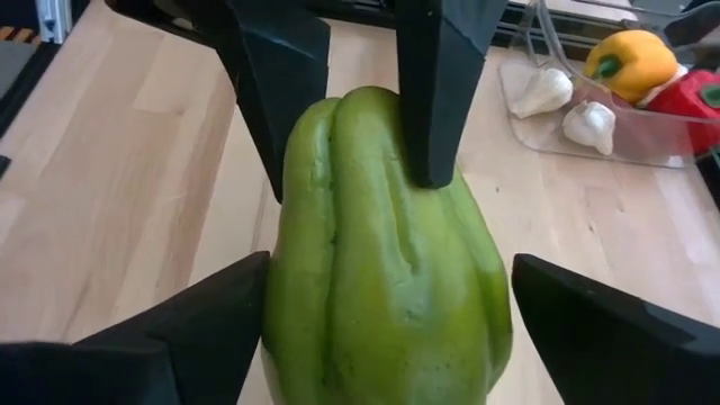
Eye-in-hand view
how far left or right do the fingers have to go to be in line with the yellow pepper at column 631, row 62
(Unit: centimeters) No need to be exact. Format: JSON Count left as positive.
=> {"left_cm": -29}
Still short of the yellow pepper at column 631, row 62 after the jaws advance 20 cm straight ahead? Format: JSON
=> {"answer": true}
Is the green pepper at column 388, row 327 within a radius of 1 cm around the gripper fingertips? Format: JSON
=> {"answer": false}
